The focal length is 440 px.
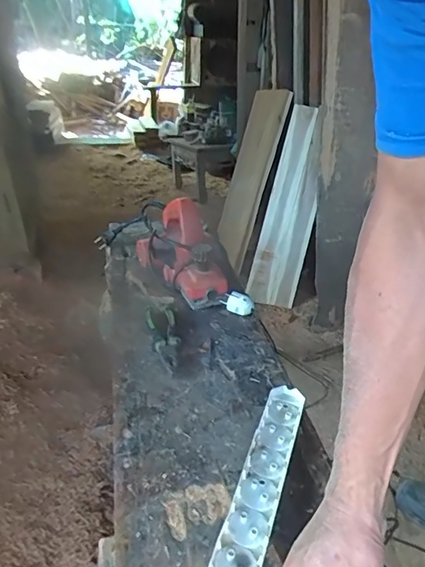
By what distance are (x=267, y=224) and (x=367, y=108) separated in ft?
1.672

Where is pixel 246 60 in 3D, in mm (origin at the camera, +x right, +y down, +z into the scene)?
(149, -985, 1955)

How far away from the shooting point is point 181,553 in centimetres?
43.7

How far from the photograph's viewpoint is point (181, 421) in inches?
23.07

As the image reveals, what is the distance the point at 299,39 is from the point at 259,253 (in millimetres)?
780

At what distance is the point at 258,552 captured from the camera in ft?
1.411

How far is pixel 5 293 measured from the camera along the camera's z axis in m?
1.561

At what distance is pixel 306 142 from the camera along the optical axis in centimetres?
156.8

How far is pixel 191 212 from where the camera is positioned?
843 millimetres

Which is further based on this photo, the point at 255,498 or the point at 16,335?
the point at 16,335

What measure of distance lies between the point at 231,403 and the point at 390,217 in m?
0.368

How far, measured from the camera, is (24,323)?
1.387 meters

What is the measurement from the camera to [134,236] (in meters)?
1.102

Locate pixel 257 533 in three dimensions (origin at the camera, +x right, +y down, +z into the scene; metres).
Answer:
(0.045, 0.253, 0.445)

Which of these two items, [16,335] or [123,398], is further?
[16,335]

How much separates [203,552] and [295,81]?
1.588 m

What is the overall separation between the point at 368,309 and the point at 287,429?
0.268m

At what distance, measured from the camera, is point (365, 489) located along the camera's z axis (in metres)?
0.348

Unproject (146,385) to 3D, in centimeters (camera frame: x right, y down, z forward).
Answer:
(-9.5, 14.8, 64.5)

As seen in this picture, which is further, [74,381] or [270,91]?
[270,91]

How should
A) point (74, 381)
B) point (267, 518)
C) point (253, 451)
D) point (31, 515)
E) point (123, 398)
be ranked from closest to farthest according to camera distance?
point (267, 518), point (253, 451), point (123, 398), point (31, 515), point (74, 381)

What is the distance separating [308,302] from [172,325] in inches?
41.77

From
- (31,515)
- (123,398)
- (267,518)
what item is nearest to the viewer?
(267,518)
